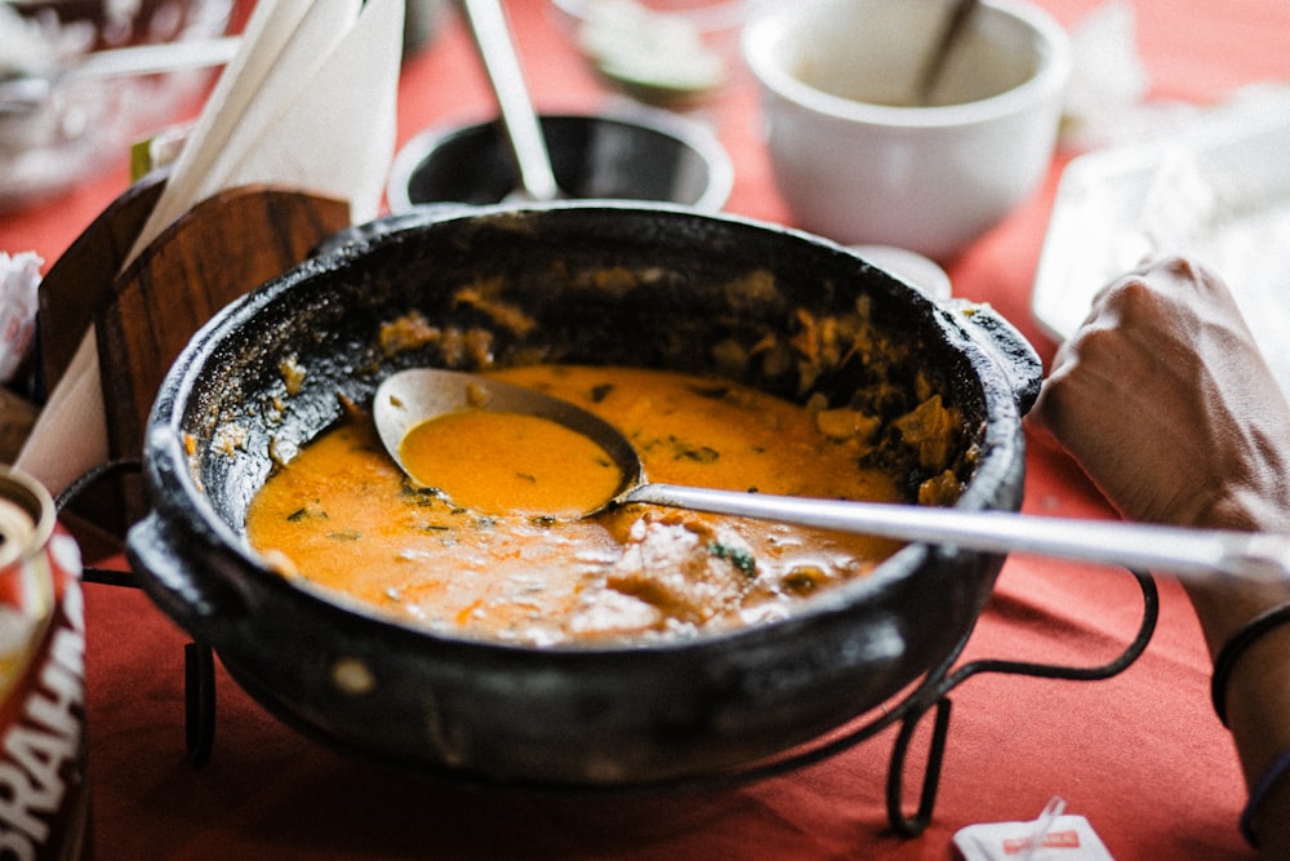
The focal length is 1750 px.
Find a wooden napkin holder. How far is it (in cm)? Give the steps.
Location: (161, 306)
Edges: (63, 515), (247, 187)
Span in pixels = √((247 − 63)² + (515 − 187)²) = 376 px
True span ≈ 13.8 cm
Depth = focal length × true span ÷ span in pixels = 1750 × 13.8 ÷ 376 = 64.2 cm
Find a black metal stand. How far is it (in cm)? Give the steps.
Location: (808, 755)
Edges: (88, 577), (1117, 670)
Span in pixels = √((1117 − 88)² + (670 − 577)²) = 1033 px
True span ≈ 31.8 cm
Depth = focal length × true span ÷ span in pixels = 1750 × 31.8 ÷ 1033 = 53.9 cm
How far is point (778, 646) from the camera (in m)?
0.458
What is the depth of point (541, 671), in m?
0.451
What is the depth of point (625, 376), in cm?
69.4
